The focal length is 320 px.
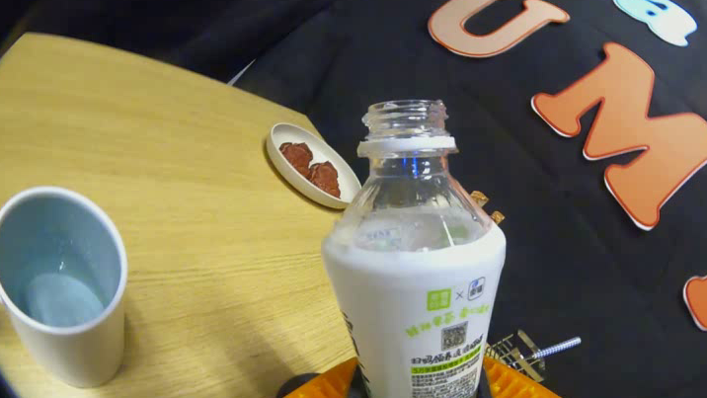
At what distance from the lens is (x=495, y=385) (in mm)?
98

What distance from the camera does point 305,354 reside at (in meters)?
0.253

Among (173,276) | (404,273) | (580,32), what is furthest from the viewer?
(580,32)

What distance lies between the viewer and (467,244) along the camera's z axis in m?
0.080

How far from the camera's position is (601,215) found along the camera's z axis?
18.02 inches

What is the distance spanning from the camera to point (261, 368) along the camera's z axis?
21.3 cm

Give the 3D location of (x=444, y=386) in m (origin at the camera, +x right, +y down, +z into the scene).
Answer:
(0.027, 0.072, 0.088)

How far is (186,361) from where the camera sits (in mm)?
181

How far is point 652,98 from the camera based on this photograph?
0.408 metres

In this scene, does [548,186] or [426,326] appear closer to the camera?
[426,326]

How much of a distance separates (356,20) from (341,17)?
7.7 centimetres

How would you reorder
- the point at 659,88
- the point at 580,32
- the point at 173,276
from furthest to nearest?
the point at 580,32 → the point at 659,88 → the point at 173,276

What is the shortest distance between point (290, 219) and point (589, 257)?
0.511 metres

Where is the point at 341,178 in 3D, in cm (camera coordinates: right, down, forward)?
(-2.4, -4.5, 61.1)

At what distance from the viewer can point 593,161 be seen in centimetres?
47.5

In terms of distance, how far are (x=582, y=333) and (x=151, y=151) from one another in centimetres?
77.6

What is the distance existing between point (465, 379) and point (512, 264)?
0.523 meters

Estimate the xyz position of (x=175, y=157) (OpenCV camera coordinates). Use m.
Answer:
(-0.234, -0.065, 0.371)

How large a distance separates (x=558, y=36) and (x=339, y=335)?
78.2 centimetres

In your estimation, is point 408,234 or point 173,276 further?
point 173,276

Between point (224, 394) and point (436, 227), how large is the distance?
208 mm

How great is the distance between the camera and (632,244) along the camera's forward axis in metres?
0.417

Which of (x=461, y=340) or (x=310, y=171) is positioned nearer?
(x=461, y=340)
